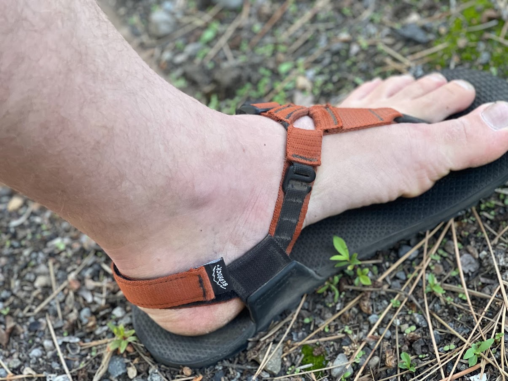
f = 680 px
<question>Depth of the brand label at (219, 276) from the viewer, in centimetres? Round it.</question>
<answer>39 centimetres</answer>
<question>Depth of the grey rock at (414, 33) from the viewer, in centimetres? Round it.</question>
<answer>56 centimetres</answer>
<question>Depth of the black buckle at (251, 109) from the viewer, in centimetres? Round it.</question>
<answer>43 centimetres</answer>
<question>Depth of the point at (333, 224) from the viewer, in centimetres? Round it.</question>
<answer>45 centimetres</answer>
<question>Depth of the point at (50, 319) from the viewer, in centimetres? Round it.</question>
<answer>45 centimetres</answer>
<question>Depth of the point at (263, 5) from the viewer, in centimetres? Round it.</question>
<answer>65 centimetres</answer>
